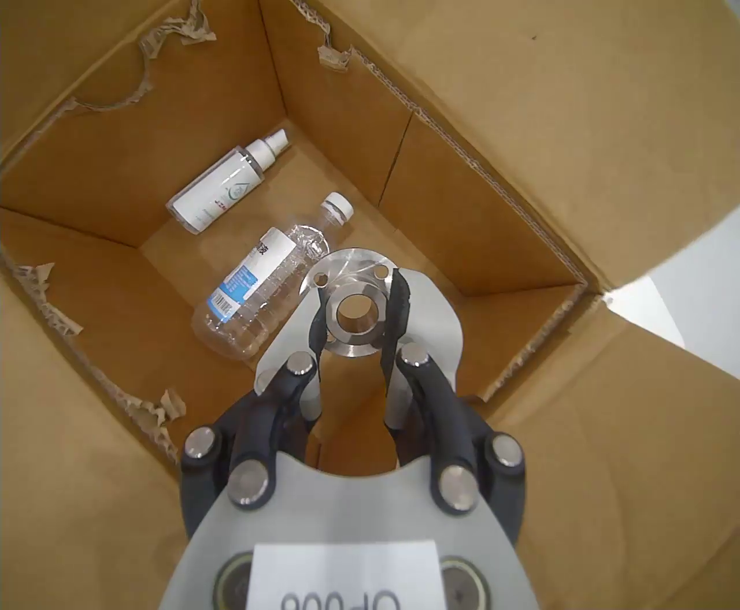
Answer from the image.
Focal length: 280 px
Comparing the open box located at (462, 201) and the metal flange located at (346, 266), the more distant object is the open box.
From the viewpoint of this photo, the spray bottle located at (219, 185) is 26.5 cm away.
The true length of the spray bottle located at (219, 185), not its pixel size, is 13.9 cm.
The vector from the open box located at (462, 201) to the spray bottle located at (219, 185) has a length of 22.6 cm.
